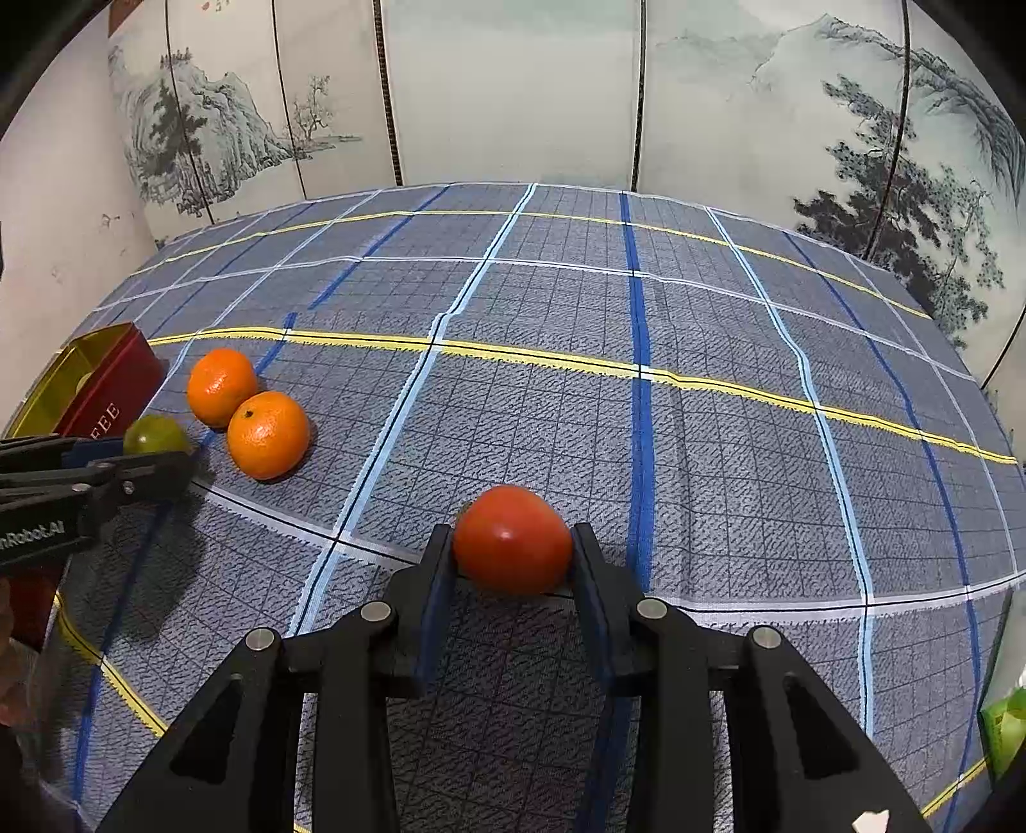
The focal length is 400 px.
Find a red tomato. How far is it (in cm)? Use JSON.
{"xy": [512, 539], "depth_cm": 10.0}
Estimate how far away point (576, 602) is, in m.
0.097
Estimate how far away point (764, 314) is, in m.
0.218
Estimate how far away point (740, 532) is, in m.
0.125
